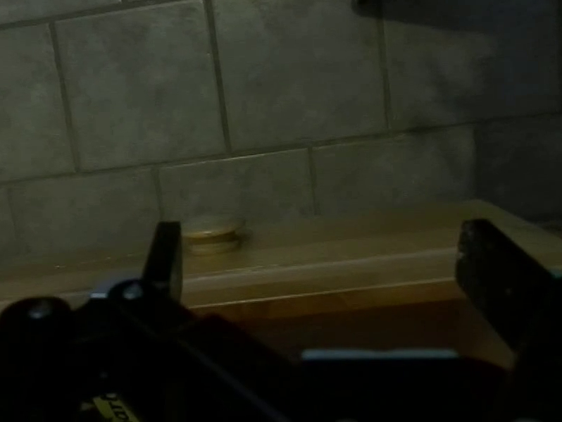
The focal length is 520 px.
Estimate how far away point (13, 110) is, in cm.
103.5
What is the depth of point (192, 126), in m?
1.004
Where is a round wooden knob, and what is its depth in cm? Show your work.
Pixel: (211, 237)
Edges: (213, 216), (213, 253)
Apparent span = 253 - 216 = 37 px
Real span ≈ 2.3 cm
Depth = focal length · real span / apparent span = 520 · 2.3 / 37 = 32.3 cm
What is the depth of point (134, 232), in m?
1.046
